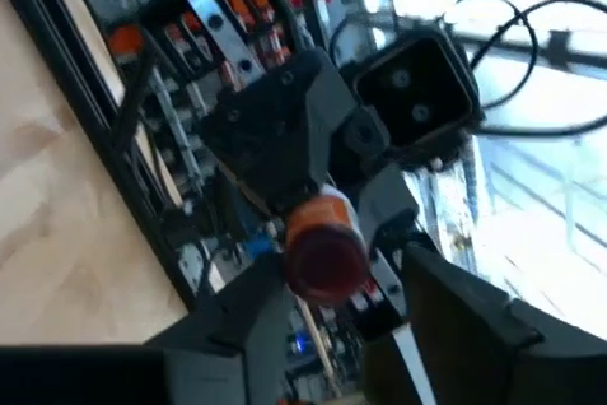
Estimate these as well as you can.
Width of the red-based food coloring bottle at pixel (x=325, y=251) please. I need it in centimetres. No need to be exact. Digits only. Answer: 2
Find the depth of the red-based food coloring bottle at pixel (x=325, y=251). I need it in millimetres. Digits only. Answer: 92
